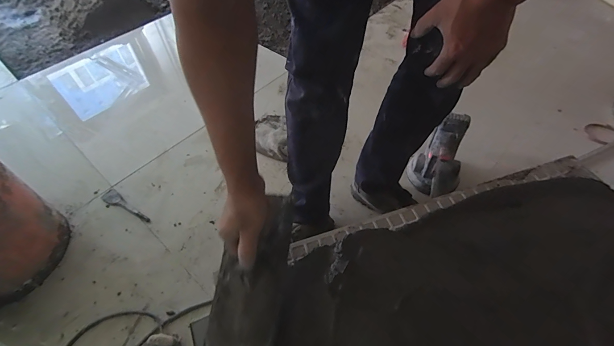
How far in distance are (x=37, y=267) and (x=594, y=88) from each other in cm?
206.4

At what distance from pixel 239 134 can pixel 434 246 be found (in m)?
0.41

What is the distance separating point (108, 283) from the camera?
73.4 centimetres

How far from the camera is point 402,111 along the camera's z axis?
0.60 meters

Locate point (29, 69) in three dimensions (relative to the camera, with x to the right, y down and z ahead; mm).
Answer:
(-1172, -434, 1311)

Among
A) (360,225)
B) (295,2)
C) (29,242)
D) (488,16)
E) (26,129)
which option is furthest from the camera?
(26,129)

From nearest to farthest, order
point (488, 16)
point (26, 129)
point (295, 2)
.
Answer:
1. point (488, 16)
2. point (295, 2)
3. point (26, 129)

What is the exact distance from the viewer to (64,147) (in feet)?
4.02

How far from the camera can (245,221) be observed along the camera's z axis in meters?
0.43

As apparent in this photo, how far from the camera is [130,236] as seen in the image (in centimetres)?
80.8

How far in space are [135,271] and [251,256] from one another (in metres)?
0.48

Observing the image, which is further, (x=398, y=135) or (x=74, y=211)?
(x=74, y=211)

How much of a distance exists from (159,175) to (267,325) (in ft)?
2.10

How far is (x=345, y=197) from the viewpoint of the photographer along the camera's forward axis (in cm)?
85.8

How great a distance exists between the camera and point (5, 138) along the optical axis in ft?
3.44

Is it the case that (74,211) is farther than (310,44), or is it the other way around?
(74,211)

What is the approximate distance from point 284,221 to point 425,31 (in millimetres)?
372

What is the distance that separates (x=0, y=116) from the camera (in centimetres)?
113.0

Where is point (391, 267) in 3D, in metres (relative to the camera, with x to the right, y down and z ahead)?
(0.149, 0.167, 0.546)

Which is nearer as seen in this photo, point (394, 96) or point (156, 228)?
point (394, 96)

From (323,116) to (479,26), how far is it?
0.961 feet

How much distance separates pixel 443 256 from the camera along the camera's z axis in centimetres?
57.7

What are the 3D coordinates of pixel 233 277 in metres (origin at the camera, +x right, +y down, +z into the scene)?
(-0.117, 0.165, 0.492)
